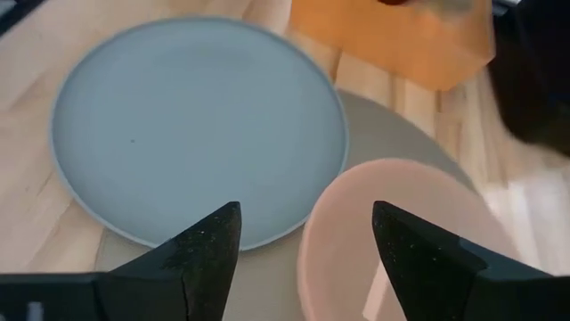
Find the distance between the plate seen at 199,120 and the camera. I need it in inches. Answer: 11.0 in.
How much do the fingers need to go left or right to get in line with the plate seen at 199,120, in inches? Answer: 3.6 in left.
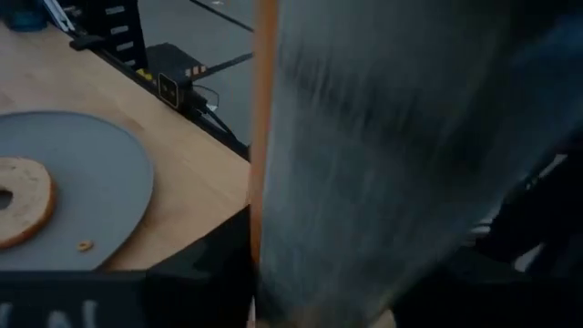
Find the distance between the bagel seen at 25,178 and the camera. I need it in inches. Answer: 12.2 in.
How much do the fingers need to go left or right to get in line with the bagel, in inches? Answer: 11.6 in left.
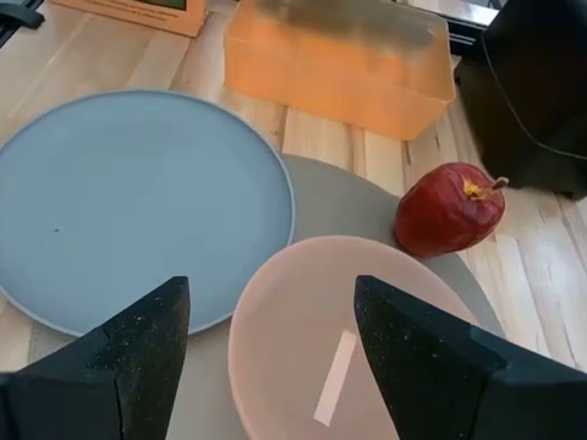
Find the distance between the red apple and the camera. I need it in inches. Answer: 12.3 in.
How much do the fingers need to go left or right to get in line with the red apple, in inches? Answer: 6.2 in right.
